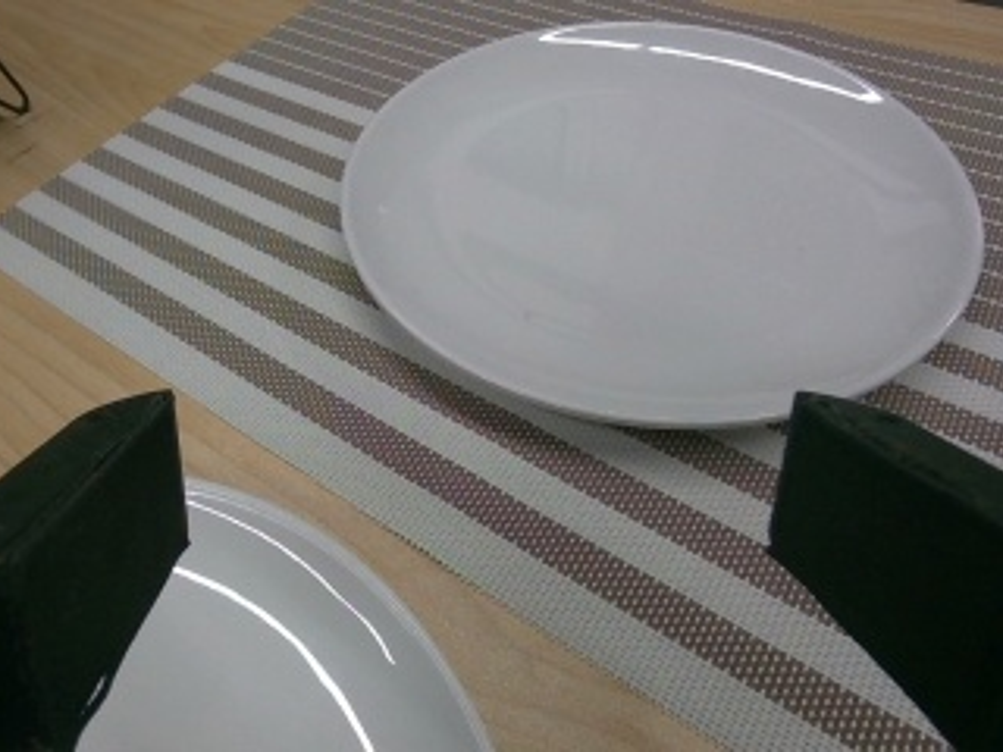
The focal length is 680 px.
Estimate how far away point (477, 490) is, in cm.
18.4
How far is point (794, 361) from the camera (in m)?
0.190
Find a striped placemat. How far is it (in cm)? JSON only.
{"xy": [597, 521], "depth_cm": 17.6}
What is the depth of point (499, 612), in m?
0.165
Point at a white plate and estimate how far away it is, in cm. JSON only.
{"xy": [662, 224], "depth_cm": 23.4}
